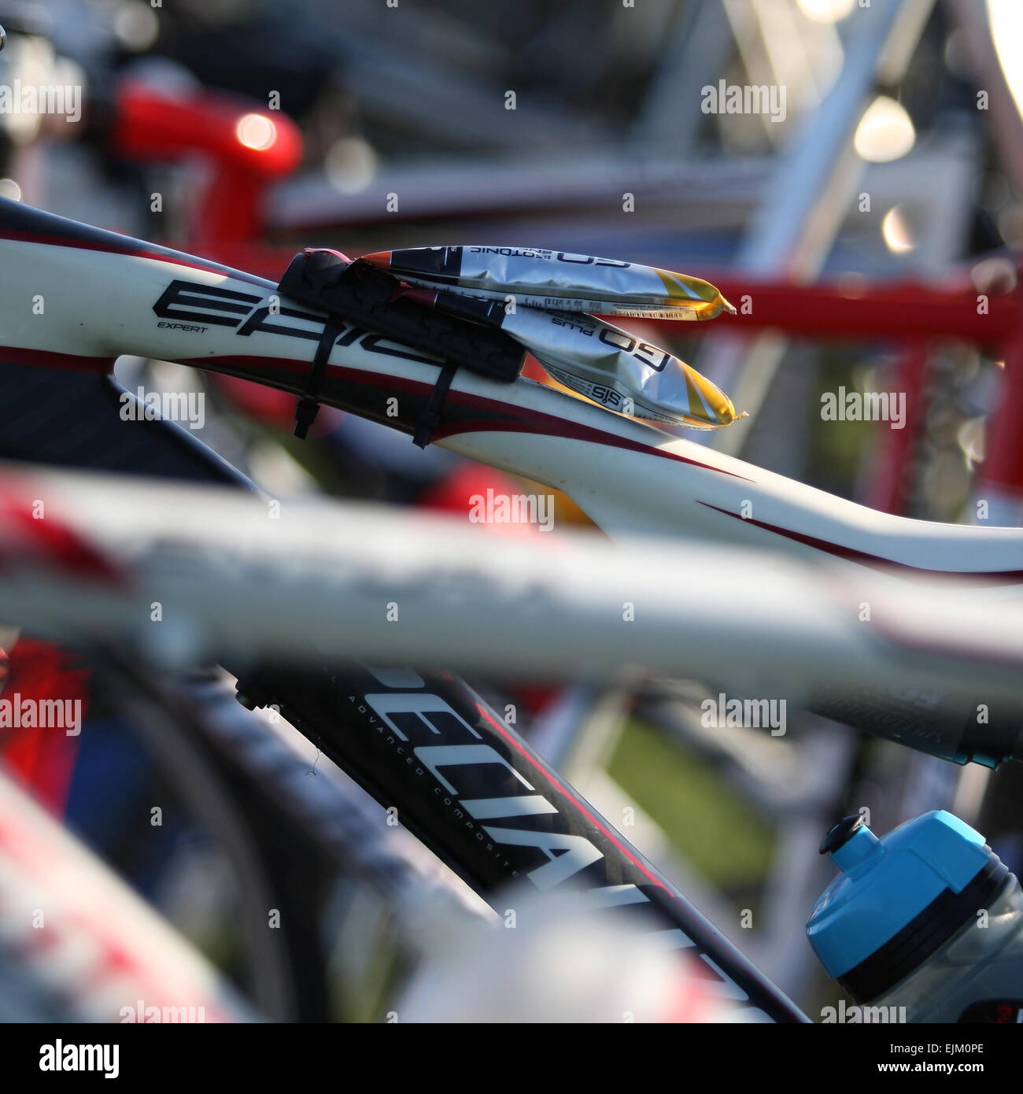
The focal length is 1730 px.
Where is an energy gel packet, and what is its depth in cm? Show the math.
Location: (555, 280)
Opposite edges: (364, 257), (732, 306)
Size in pixels = sqrt((732 - 364)^2 + (306 - 257)^2) = 371 px
True size: about 13.2 cm
Depth = focal length * true size / size in pixels = 1730 * 13.2 / 371 = 61.6 cm
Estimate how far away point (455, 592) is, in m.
0.40
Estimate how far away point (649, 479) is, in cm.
61.8
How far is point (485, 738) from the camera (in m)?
0.63
